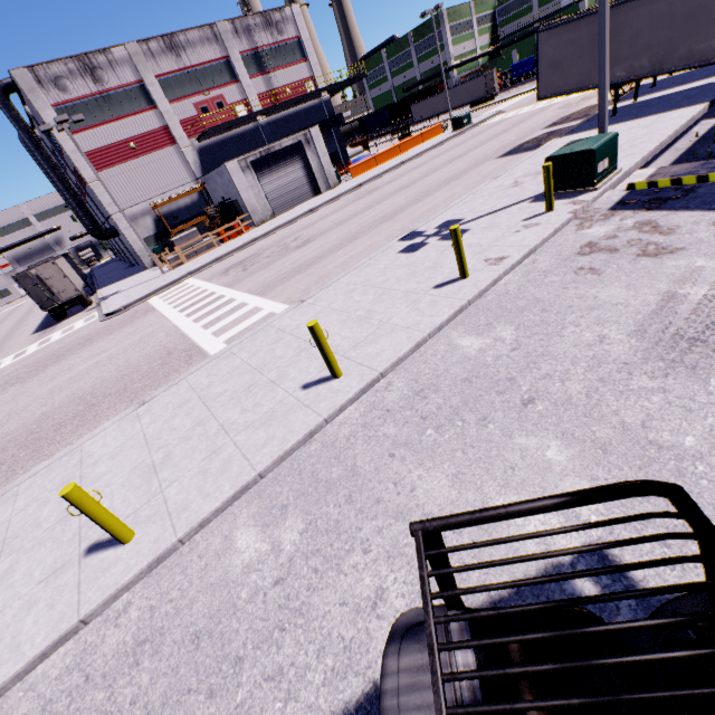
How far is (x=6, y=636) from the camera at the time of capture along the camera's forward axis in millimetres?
4559

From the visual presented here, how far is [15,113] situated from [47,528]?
38.8 meters

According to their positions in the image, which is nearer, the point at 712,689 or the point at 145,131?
the point at 712,689

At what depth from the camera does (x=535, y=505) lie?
1.46 m

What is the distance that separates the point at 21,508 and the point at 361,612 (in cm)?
738

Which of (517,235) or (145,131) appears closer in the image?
(517,235)

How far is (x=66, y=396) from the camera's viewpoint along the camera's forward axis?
1231 centimetres

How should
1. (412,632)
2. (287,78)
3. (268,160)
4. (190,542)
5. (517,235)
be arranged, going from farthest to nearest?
(287,78)
(268,160)
(517,235)
(190,542)
(412,632)

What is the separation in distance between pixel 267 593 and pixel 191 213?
1428 inches

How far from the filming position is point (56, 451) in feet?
29.6

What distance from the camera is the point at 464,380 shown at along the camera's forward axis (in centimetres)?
563

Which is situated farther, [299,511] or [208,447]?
[208,447]

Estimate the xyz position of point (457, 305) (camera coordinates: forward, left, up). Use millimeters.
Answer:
(7316, -2046, 1063)

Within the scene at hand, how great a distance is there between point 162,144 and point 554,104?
106 ft

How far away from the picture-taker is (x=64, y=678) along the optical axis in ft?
13.1

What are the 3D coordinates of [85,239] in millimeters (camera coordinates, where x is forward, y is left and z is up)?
(79938, 60827, 26354)

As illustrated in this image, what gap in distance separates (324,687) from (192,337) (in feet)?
37.9

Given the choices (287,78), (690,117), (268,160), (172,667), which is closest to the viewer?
(172,667)

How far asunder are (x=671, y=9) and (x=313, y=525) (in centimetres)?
2105

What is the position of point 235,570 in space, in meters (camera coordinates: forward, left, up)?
(4.33, 1.48, -2.58)

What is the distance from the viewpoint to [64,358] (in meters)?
17.0

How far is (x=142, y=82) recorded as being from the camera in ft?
94.8

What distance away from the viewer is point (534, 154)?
612 inches
